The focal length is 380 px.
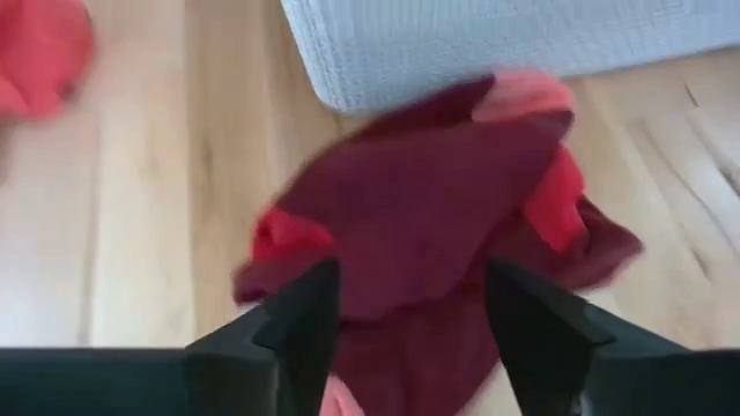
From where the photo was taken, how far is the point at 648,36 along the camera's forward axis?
17.6 cm

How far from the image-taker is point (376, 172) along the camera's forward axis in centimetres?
13.8

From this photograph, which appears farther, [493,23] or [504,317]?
[493,23]

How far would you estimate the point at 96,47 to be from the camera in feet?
0.702

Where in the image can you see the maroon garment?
[439,198]

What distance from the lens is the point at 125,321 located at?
6.19 inches

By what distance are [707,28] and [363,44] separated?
17.3 centimetres

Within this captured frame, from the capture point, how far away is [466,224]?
0.459 ft

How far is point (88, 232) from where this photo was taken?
173 mm

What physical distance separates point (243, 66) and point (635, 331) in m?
0.212

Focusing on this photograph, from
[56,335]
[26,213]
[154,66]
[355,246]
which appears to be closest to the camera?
[355,246]

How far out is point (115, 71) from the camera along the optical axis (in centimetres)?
20.8

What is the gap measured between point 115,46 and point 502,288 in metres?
0.247

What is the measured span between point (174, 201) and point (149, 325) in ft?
0.186

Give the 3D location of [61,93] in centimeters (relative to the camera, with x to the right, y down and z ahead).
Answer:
(-16.5, -6.2, 19.6)

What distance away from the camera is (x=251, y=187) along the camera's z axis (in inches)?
7.09

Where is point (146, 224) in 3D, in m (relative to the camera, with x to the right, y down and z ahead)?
(-0.107, 0.007, 0.174)
